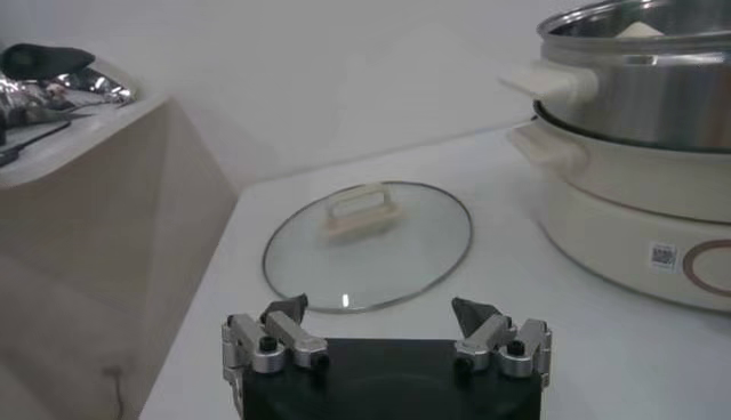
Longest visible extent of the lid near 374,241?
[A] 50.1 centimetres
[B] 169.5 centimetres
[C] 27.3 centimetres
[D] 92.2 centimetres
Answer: C
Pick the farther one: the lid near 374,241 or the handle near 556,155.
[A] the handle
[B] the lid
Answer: B
